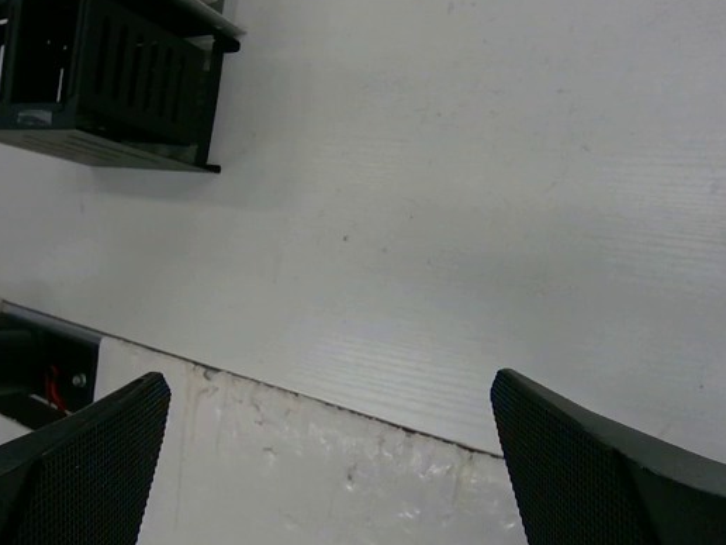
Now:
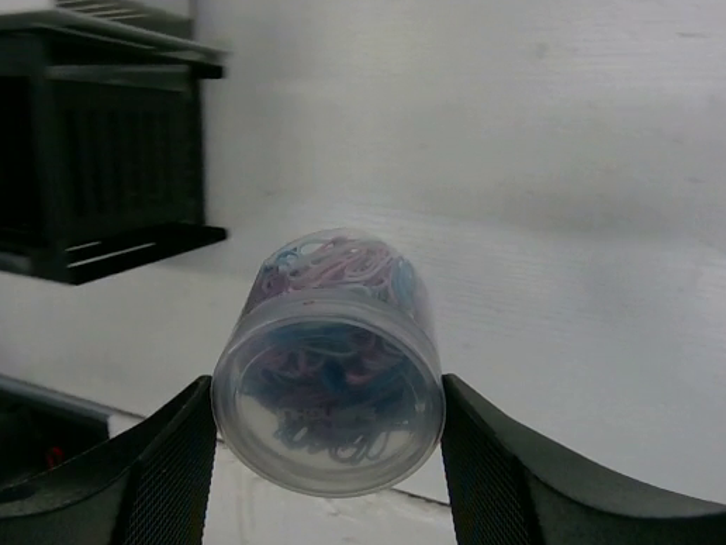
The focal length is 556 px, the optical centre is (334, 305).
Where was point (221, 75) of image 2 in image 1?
[238, 49]
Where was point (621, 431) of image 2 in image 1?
[503, 324]
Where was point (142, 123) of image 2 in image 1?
[163, 55]
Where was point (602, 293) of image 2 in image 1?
[490, 194]
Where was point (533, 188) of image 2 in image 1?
[441, 111]
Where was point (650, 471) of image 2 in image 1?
[529, 364]
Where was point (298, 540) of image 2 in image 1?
[227, 454]
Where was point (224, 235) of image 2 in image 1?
[219, 170]
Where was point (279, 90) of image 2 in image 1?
[272, 57]
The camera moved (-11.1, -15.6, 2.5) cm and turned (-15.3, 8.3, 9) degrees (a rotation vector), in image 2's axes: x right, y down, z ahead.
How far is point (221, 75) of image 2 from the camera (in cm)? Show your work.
Match in image 1: (238, 49)
Lens distortion: small
With the camera's turn undone = (238, 49) rotated by (15.3, -8.3, -9) degrees = (63, -149)
Parallax in y = -149 - 75 = -224 px
Pixels from centre = -149 - 305 = -454 px
Depth = (focal length * move down - pixels from centre * move ahead) / parallax = (556 * (-15.6) - (-454) * 2.5) / (-224) = (-8673.6 - (-1135)) / (-224) = -7538.6 / (-224) = 33.7 cm
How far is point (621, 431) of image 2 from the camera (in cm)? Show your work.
Match in image 1: (503, 324)
Lens distortion: small
With the camera's turn undone = (503, 324) rotated by (15.3, -8.3, -9) degrees = (411, 155)
Parallax in y = 155 - 431 = -276 px
Pixels from centre = 155 - 305 = -150 px
Depth = (focal length * move down - pixels from centre * move ahead) / parallax = (556 * (-15.6) - (-150) * 2.5) / (-276) = (-8673.6 - (-375)) / (-276) = -8298.6 / (-276) = 30.1 cm
